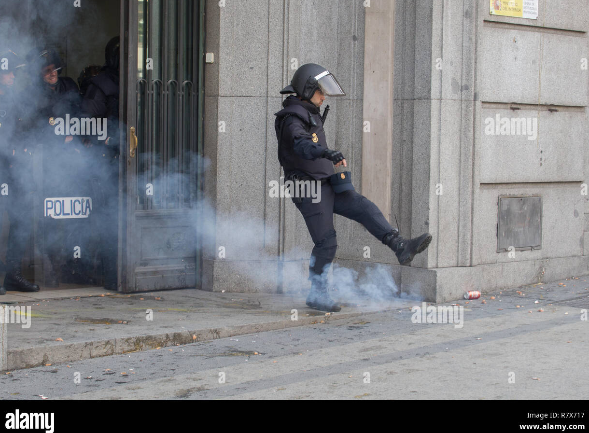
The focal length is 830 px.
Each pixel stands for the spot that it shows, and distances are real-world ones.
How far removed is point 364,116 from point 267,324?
2768 mm

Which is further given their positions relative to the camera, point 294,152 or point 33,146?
point 33,146

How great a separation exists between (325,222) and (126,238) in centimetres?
208

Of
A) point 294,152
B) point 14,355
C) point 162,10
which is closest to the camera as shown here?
point 14,355

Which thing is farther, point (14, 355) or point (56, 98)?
point (56, 98)

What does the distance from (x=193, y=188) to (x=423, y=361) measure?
359 cm

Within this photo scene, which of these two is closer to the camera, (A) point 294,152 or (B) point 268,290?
(A) point 294,152

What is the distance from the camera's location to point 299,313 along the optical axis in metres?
7.36

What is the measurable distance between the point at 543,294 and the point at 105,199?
462 cm

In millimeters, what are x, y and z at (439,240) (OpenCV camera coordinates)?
(1432, 239, 8211)

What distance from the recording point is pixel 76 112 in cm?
857

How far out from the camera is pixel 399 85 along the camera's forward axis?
838 centimetres

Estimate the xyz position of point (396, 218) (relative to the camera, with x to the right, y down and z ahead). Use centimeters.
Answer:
(105, 2, 851)

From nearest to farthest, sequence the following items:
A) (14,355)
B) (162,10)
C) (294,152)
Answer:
(14,355) → (294,152) → (162,10)

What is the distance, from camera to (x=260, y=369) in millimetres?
5638

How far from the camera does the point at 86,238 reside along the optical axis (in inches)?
342

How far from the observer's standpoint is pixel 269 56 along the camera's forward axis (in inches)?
327

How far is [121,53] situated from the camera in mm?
8040

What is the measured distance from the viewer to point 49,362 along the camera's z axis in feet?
18.8

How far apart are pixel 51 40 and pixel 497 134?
204 inches

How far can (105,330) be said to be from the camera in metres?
6.33

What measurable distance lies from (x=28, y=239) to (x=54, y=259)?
0.34 metres
